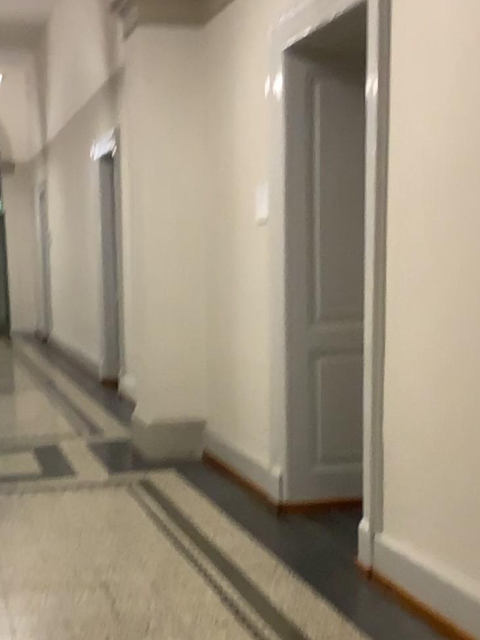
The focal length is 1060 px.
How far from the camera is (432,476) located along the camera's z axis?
3.84 meters

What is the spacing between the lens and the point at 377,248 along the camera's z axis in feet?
13.3

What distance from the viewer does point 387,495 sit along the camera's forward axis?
13.5ft

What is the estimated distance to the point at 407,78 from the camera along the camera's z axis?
3.95 meters

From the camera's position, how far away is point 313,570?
14.2 feet

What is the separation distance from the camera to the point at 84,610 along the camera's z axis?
3870mm

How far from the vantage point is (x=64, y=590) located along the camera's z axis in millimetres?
4068

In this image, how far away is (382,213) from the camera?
13.2ft
